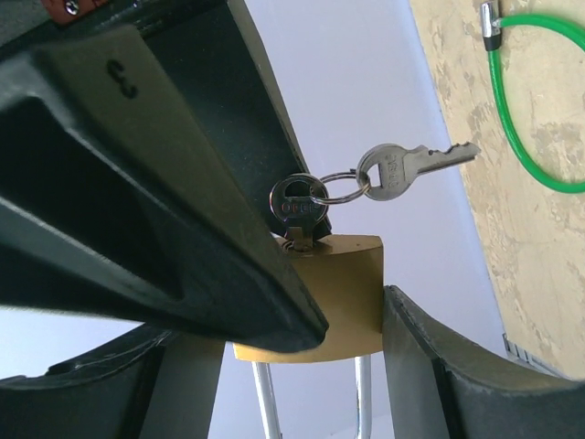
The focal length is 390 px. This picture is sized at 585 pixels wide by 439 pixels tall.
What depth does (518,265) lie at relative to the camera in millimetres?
616

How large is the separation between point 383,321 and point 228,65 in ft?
0.298

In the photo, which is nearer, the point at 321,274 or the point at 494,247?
the point at 321,274

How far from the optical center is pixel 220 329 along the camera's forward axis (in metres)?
0.091

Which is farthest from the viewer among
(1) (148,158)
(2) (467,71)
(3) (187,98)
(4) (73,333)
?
(4) (73,333)

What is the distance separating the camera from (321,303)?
0.127 metres

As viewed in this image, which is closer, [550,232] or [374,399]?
[550,232]

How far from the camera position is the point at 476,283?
0.765 meters

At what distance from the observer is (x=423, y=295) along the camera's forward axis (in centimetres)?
75.9

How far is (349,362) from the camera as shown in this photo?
755 mm

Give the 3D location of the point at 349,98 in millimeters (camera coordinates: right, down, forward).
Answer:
(107, -224, 722)

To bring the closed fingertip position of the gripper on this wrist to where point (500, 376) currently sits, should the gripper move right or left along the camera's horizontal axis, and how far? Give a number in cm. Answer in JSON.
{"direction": "right", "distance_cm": 3.0}

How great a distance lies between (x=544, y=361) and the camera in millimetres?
644

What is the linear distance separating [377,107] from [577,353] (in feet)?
1.703

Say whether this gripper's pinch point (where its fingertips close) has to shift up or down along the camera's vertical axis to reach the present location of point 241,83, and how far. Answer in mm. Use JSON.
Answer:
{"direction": "up", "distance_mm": 63}

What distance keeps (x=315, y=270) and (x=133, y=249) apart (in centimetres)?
6.3

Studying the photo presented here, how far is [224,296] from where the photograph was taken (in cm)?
8.3

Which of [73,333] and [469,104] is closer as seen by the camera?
[469,104]

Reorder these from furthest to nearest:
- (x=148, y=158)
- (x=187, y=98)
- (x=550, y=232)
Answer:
(x=550, y=232) > (x=187, y=98) > (x=148, y=158)

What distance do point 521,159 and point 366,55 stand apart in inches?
13.86

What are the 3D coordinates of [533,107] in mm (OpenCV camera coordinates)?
(302, -141, 467)

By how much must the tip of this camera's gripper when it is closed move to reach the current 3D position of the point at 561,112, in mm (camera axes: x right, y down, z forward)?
(306, -150, 278)

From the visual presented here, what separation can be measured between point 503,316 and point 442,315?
0.113 m

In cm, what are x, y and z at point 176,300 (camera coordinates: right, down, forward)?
(-2.4, 1.7, 8.4)

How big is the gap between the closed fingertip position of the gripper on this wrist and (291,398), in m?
0.683

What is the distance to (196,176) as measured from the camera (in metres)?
0.066

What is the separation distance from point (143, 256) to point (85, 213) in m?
0.013
